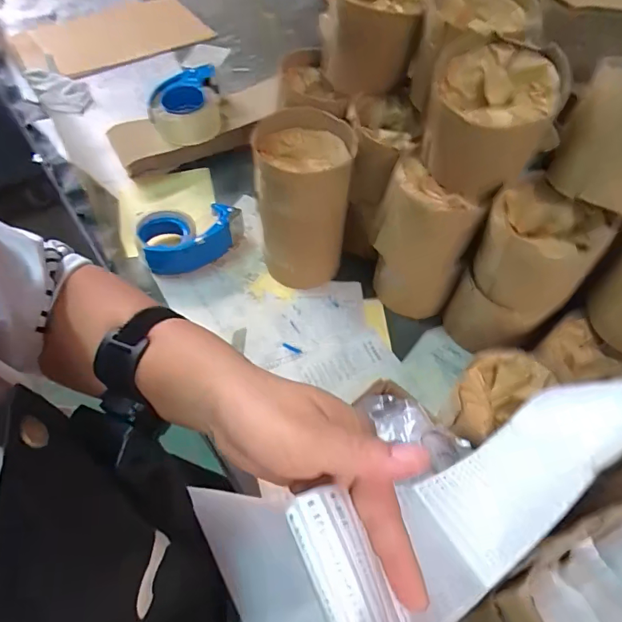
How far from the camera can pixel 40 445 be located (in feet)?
0.621

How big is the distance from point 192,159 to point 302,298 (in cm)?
35.0

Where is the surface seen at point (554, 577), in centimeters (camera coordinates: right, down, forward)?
(19.5, 21.3, 35.6)

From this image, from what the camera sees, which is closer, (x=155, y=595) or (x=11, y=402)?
(x=11, y=402)

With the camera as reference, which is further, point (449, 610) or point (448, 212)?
point (448, 212)

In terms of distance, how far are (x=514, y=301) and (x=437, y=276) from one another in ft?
0.344

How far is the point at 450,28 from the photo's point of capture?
47.0 cm

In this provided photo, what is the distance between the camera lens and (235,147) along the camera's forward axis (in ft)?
2.583

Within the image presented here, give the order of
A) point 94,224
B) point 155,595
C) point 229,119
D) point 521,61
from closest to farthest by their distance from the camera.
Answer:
point 155,595
point 521,61
point 94,224
point 229,119

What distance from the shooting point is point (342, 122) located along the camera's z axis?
533mm

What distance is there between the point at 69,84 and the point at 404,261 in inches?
33.27

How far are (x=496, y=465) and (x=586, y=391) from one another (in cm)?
11.3

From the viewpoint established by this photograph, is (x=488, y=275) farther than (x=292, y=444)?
Yes

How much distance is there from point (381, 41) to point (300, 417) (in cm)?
50.8

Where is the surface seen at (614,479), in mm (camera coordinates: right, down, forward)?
(252, 140, 368)

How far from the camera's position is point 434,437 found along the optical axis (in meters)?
0.442

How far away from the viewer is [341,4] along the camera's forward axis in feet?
1.670

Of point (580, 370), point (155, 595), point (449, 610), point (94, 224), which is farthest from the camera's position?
point (94, 224)

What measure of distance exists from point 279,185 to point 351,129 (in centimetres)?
10.8

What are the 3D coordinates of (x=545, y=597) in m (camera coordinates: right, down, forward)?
(0.183, 0.224, 0.348)

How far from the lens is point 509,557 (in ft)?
1.105

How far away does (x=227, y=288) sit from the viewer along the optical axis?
667mm

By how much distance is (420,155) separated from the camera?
20.00 inches
